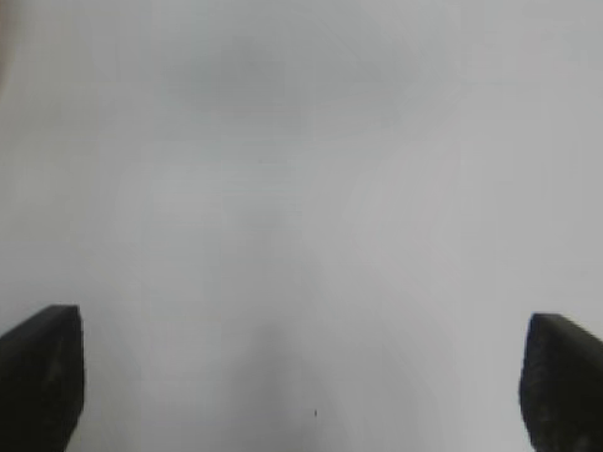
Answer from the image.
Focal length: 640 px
camera depth of point x=461, y=272 - 33.9 centimetres
point x=40, y=65 distance from point x=461, y=272 - 29.1 centimetres
point x=381, y=177 ↔ point x=537, y=127 distance - 9.6 centimetres
distance camera to point x=559, y=18 - 39.6 centimetres
